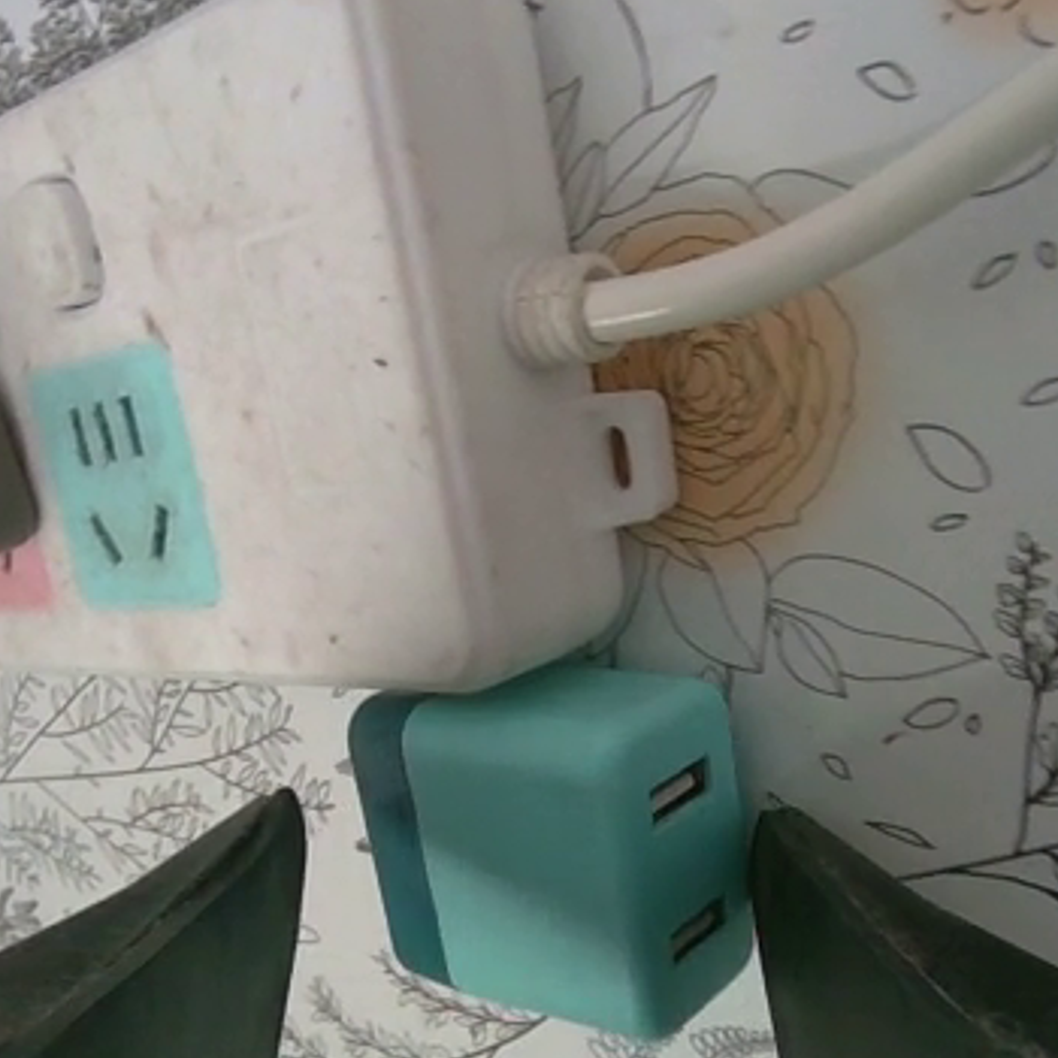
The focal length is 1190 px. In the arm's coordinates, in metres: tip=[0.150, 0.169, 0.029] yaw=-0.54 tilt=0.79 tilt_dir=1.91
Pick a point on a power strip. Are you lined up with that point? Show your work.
Power strip: at (228, 258)
Where the gripper would land, going straight down: (527, 831)
Error right in the picture ~ -0.033 m
Error up in the picture ~ 0.067 m
Picture right, in the arm's axes = (cos(yaw), sin(yaw)) = (cos(-0.54), sin(-0.54)) = (0.858, -0.514)
Picture up, in the arm's axes = (-sin(yaw), cos(yaw)) = (0.514, 0.858)
Move = error right * picture right + error up * picture up = -0.033 * (0.858, -0.514) + 0.067 * (0.514, 0.858) = (0.006, 0.074) m
Goal = tip + move = (0.150, 0.169) + (0.006, 0.074) = (0.156, 0.243) m
Length of the move = sqrt(0.006**2 + 0.074**2) = 0.074 m
Lined up (within 0.02 m)? 0.074 >= 0.02, so no
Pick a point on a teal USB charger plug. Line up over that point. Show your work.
Teal USB charger plug: at (557, 832)
Where the gripper would land, going straight down: (527, 831)
Error right in the picture ~ 0.011 m
Error up in the picture ~ 0.008 m
Picture right, in the arm's axes = (cos(yaw), sin(yaw)) = (cos(-0.54), sin(-0.54)) = (0.858, -0.514)
Picture up, in the arm's axes = (-sin(yaw), cos(yaw)) = (0.514, 0.858)
Move = error right * picture right + error up * picture up = 0.011 * (0.858, -0.514) + 0.008 * (0.514, 0.858) = (0.014, 0.001) m
Goal = tip + move = (0.150, 0.169) + (0.014, 0.001) = (0.164, 0.170) m
Length of the move = sqrt(0.014**2 + 0.001**2) = 0.014 m
Lined up to begin with (within 0.02 m)? 0.014 < 0.02, so yes
